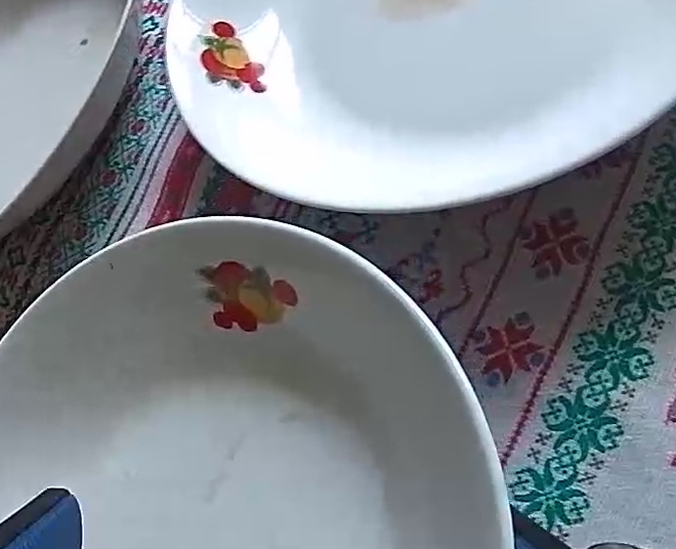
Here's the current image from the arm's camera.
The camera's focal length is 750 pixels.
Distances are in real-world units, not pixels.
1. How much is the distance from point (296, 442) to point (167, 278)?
4.8 centimetres.
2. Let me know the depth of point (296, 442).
15.6 centimetres.
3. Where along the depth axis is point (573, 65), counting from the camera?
19.5 centimetres.
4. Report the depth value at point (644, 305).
16.7 centimetres.
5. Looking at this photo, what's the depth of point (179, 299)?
17.1 centimetres.
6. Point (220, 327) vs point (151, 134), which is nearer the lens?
Point (220, 327).
